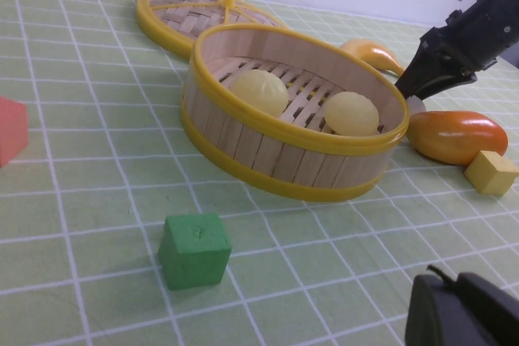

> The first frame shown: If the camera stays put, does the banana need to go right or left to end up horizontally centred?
left
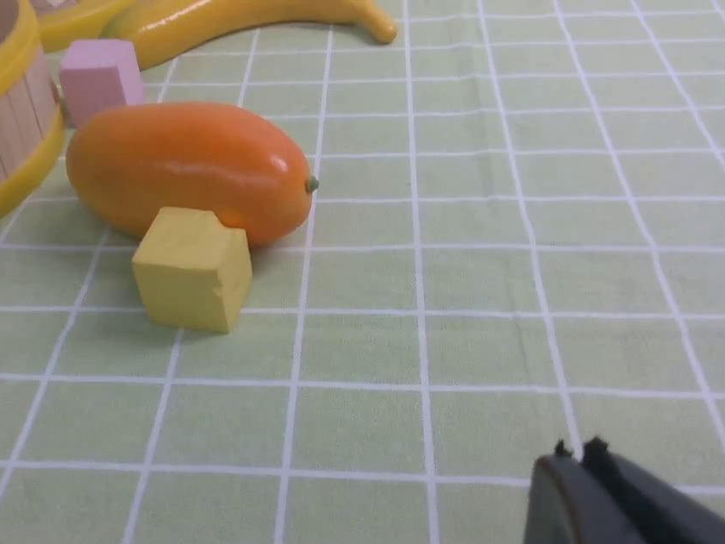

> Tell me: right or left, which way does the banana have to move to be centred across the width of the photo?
right
